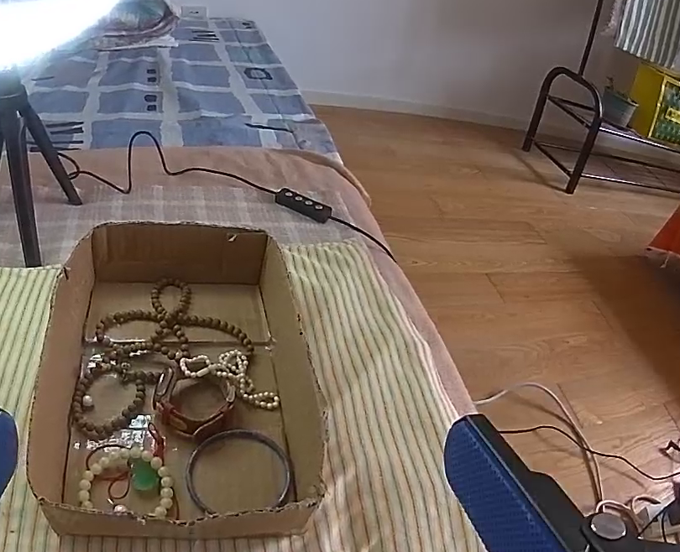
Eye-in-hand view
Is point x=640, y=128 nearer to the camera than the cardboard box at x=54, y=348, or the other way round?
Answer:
I'd say the cardboard box at x=54, y=348.
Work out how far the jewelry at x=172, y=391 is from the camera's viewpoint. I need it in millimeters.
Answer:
The jewelry at x=172, y=391 sits about 347 mm away.
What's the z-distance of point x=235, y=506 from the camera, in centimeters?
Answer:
It's about 30.6 cm away.
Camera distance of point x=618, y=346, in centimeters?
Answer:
109.2 cm, roughly.
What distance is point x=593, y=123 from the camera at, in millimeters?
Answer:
Point x=593, y=123 sits about 1580 mm away.
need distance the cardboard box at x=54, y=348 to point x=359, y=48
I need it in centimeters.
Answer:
About 170.4 cm apart.
